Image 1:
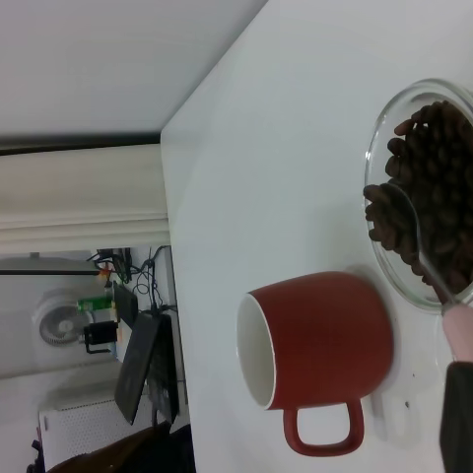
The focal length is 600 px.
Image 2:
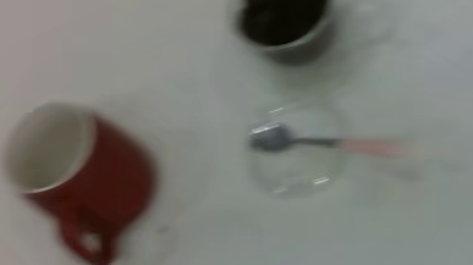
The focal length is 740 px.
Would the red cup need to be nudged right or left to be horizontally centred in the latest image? right
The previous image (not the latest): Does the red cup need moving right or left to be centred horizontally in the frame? left
